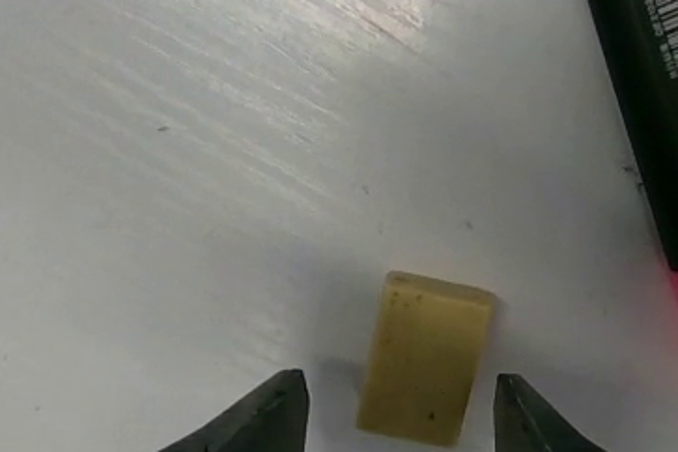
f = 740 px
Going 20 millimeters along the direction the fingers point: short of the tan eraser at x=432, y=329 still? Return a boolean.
False

